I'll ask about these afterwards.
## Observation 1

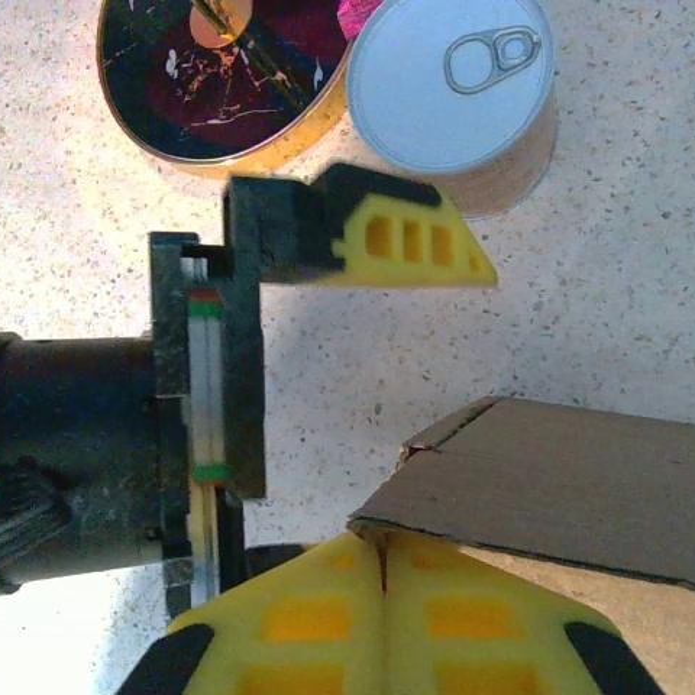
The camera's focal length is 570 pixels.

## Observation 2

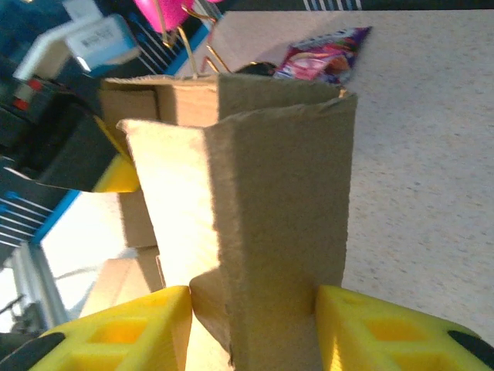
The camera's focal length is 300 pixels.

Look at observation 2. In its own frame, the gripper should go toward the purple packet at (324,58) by 11 centimeters to the right and 5 centimeters up.
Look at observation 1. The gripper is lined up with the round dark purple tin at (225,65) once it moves 8 centimeters to the left and 8 centimeters up.
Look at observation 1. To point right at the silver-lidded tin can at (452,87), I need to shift 2 centimeters to the right and 7 centimeters up.
